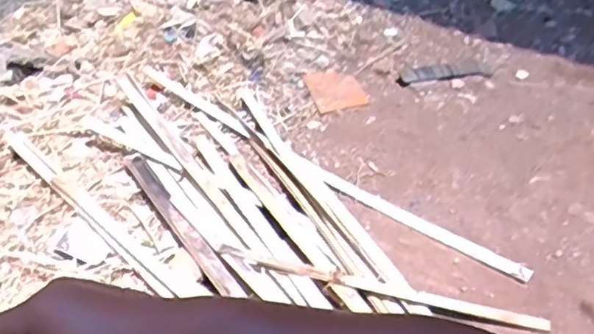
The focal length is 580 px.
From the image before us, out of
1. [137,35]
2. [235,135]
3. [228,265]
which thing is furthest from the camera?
[137,35]

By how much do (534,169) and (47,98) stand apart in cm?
108.5

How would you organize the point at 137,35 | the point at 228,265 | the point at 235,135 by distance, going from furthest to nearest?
1. the point at 137,35
2. the point at 235,135
3. the point at 228,265

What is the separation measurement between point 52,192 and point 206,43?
558mm

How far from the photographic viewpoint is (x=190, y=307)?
38.2cm

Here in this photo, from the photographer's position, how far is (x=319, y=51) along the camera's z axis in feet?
5.075

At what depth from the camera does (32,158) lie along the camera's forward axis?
1117 millimetres

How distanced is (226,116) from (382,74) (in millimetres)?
421

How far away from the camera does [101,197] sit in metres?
1.098

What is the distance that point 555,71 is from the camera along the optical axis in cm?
154.1

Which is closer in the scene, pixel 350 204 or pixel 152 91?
pixel 350 204

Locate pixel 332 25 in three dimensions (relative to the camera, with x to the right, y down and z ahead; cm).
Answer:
(10.2, -41.1, 167.2)

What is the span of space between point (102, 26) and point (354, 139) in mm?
787

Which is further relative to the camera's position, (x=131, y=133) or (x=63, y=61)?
(x=63, y=61)

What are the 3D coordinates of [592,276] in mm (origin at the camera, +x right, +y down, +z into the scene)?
(512, 189, 997)

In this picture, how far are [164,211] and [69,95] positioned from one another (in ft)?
1.541

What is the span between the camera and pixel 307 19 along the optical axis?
1671 millimetres

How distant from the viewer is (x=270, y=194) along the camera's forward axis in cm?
112.0

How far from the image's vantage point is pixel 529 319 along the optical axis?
3.034 feet

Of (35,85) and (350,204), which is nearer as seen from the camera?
(350,204)

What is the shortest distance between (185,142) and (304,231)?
0.326 metres

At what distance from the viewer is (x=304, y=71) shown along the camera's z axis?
147.6cm

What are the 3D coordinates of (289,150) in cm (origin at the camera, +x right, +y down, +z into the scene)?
(-1.6, -3.6, 120.8)
